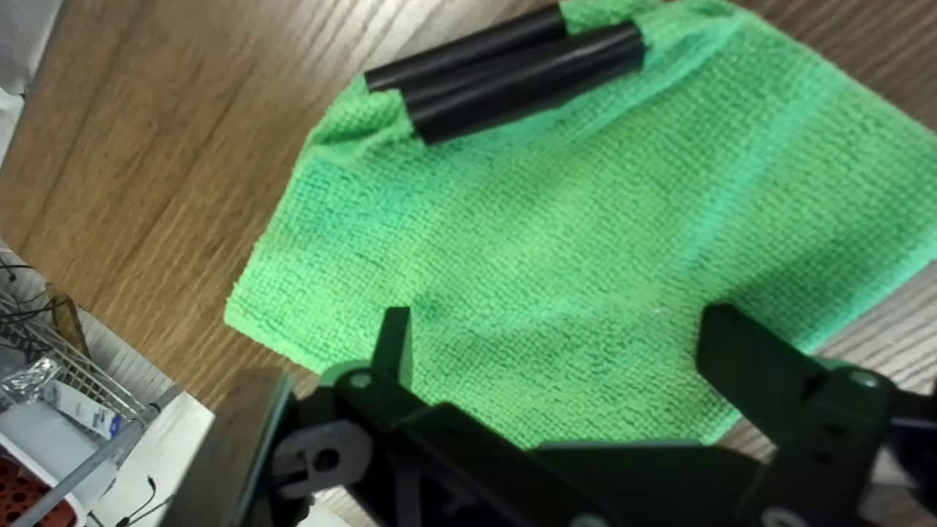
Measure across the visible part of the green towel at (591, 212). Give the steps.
Physical size ≈ 15.1 cm
Edge pixels: (326, 115), (862, 311)
Size in the image = √((862 - 326)² + (311 - 115)²) = 571 px
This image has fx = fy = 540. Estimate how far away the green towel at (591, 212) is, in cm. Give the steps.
Distance from the camera = focal length × physical size / size in the image = 540 × 15.1 / 571 = 14.3 cm
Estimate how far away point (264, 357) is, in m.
0.205
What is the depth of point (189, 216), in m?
0.187
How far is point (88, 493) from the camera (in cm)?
112.1
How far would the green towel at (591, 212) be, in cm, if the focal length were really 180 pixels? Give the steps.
Distance from the camera = focal length × physical size / size in the image = 180 × 15.1 / 571 = 4.8 cm
